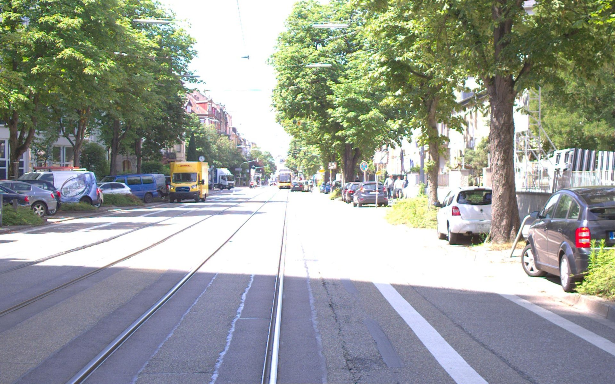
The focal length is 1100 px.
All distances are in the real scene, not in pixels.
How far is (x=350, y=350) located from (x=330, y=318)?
2415mm

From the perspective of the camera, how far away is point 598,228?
15.6 metres

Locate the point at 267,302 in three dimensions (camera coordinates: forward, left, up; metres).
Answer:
(13.93, 0.48, -1.44)

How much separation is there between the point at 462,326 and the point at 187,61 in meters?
61.9

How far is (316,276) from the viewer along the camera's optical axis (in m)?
18.1

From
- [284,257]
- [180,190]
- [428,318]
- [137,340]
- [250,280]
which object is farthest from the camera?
[180,190]

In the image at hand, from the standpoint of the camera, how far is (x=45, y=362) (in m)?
9.29

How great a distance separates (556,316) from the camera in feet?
44.7

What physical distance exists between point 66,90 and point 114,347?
44.4 metres

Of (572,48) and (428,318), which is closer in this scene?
(428,318)

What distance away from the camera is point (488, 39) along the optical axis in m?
23.9

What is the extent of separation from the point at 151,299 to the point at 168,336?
3.27 metres

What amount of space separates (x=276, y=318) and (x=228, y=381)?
13.2 feet

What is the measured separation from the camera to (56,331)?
11.0m

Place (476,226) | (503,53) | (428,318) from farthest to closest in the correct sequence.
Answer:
(476,226) → (503,53) → (428,318)

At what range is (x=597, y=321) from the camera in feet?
43.4

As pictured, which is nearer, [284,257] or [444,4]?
[284,257]

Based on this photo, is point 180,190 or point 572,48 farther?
point 180,190

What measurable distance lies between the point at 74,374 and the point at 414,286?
881 cm

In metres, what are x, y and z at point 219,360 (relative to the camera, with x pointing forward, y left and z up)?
(9.35, 0.73, -1.46)

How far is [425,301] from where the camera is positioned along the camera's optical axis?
14662mm

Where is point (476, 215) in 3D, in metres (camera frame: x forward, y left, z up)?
(27.77, -4.32, -0.69)

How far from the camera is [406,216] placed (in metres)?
41.1
